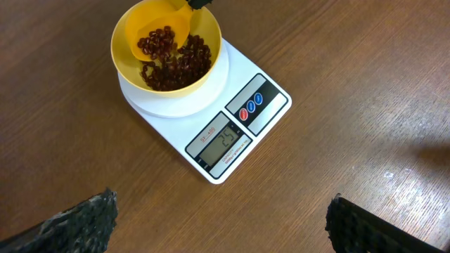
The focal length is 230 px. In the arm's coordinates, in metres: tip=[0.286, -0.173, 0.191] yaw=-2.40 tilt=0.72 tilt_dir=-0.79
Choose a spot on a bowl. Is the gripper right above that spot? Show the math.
Bowl: at (205, 28)
Spot straight below the gripper: (228, 195)
Offset right in the picture: about -0.029 m
Offset up in the picture: about 0.193 m
Picture right, in the arm's axes = (cos(yaw), sin(yaw)) = (cos(-2.40), sin(-2.40)) = (-0.737, -0.675)
Picture up, in the arm's axes = (-sin(yaw), cos(yaw)) = (0.675, -0.737)
Move = offset right * picture right + offset up * picture up = -0.029 * (-0.737, -0.675) + 0.193 * (0.675, -0.737) = (0.152, -0.123) m
Target = tip + move = (0.286, -0.173) + (0.152, -0.123) = (0.438, -0.296) m
Length of the move = sqrt(0.152^2 + (-0.123)^2) = 0.196 m
Lined up (within 0.02 m)? 0.196 >= 0.02, so no
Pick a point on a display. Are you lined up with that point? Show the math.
Display: at (226, 139)
Spot straight below the gripper: (228, 195)
Offset right in the picture: about -0.004 m
Offset up in the picture: about 0.068 m
Picture right, in the arm's axes = (cos(yaw), sin(yaw)) = (cos(-2.40), sin(-2.40)) = (-0.737, -0.675)
Picture up, in the arm's axes = (-sin(yaw), cos(yaw)) = (0.675, -0.737)
Move = offset right * picture right + offset up * picture up = -0.004 * (-0.737, -0.675) + 0.068 * (0.675, -0.737) = (0.049, -0.047) m
Target = tip + move = (0.286, -0.173) + (0.049, -0.047) = (0.335, -0.220) m
Length of the move = sqrt(0.049^2 + (-0.047)^2) = 0.068 m
Lined up (within 0.02 m)? 0.068 >= 0.02, so no
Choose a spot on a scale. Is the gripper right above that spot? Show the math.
Scale: at (214, 123)
Spot straight below the gripper: (228, 195)
Offset right in the picture: about -0.018 m
Offset up in the picture: about 0.088 m
Picture right, in the arm's axes = (cos(yaw), sin(yaw)) = (cos(-2.40), sin(-2.40)) = (-0.737, -0.675)
Picture up, in the arm's axes = (-sin(yaw), cos(yaw)) = (0.675, -0.737)
Move = offset right * picture right + offset up * picture up = -0.018 * (-0.737, -0.675) + 0.088 * (0.675, -0.737) = (0.073, -0.053) m
Target = tip + move = (0.286, -0.173) + (0.073, -0.053) = (0.359, -0.226) m
Length of the move = sqrt(0.073^2 + (-0.053)^2) = 0.090 m
Lined up (within 0.02 m)? 0.090 >= 0.02, so no
